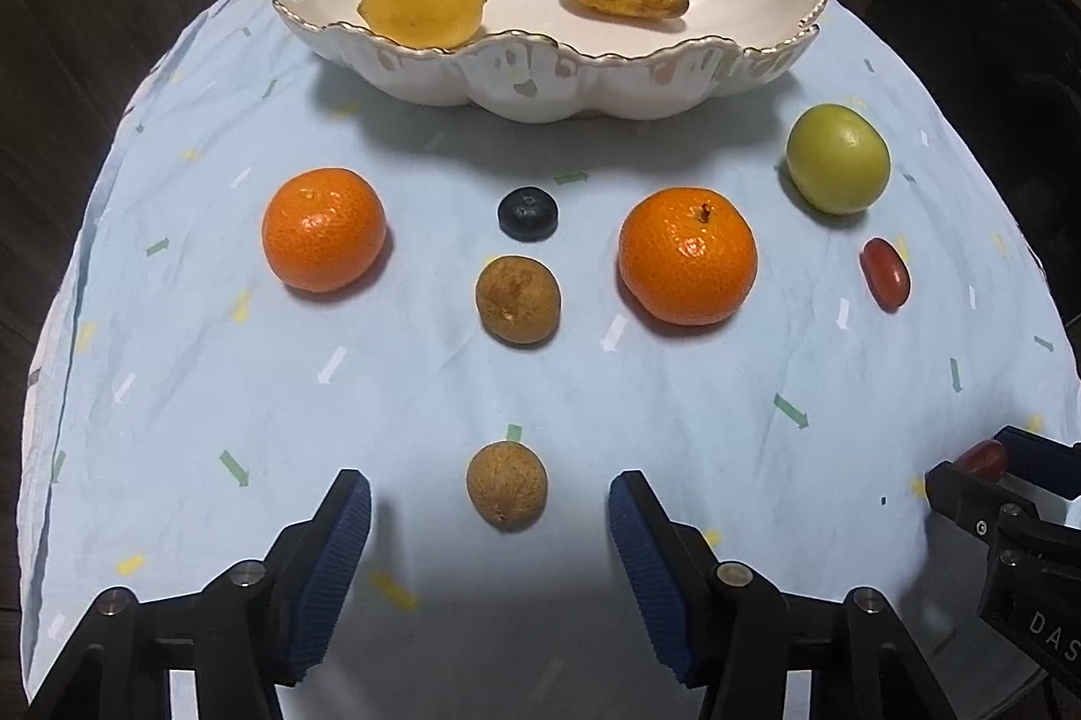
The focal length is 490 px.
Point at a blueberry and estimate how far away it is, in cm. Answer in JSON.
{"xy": [529, 213], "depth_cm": 17.0}
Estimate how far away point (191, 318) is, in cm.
17.3
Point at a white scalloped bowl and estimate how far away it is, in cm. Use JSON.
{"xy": [550, 84], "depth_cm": 14.4}
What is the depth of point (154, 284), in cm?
18.2
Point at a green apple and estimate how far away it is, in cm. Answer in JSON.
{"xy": [838, 158], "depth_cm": 14.4}
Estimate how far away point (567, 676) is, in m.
0.115
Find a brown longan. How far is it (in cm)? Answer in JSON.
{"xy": [506, 485], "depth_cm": 12.3}
